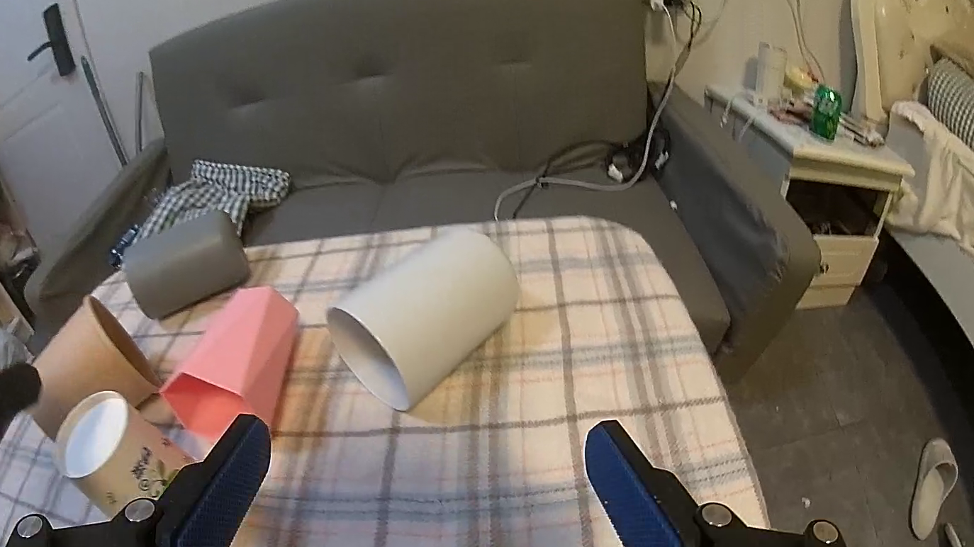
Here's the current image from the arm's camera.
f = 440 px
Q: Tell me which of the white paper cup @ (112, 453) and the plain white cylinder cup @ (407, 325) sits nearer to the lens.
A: the white paper cup
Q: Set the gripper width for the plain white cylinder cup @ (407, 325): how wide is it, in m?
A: 0.065 metres
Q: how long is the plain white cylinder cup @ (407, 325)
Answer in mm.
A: 117 millimetres
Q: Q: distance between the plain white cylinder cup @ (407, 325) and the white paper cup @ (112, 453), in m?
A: 0.157 metres
